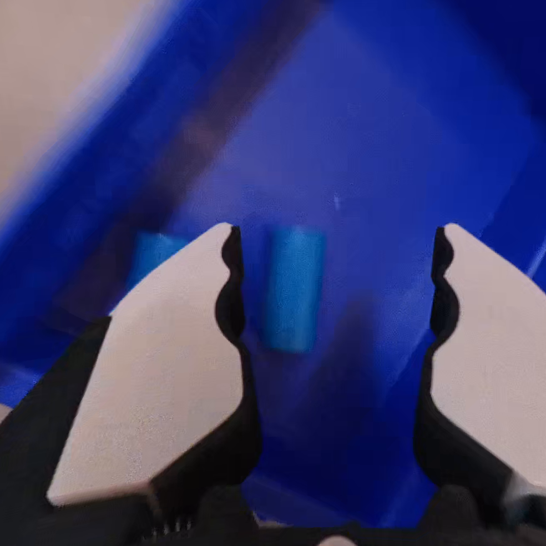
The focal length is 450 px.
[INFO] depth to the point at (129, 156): 17.6 centimetres
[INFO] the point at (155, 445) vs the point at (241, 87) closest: the point at (155, 445)
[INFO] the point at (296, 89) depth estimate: 23.6 centimetres
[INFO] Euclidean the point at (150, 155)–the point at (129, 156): 3.2 centimetres
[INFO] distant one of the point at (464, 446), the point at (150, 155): the point at (150, 155)
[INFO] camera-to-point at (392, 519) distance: 22.5 centimetres
